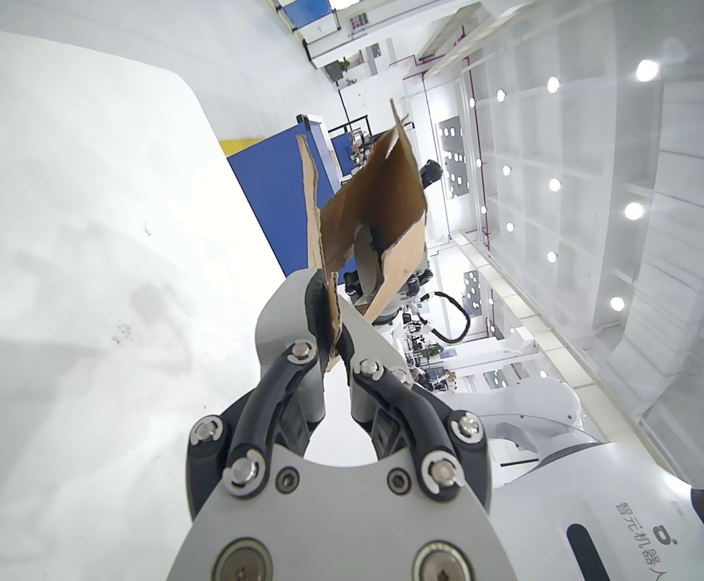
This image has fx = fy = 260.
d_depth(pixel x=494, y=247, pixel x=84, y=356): 22 feet
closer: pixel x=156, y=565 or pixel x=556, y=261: pixel x=156, y=565
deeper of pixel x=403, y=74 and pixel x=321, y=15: pixel x=403, y=74
